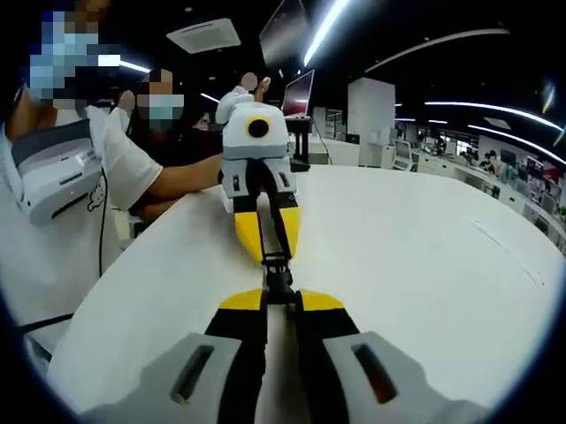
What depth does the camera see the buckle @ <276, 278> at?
13 centimetres
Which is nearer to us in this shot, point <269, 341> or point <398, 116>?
Point <269, 341>
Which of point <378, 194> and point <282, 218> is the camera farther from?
Point <378, 194>
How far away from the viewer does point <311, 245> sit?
20 centimetres
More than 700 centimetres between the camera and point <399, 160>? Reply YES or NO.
NO
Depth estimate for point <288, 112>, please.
93 centimetres
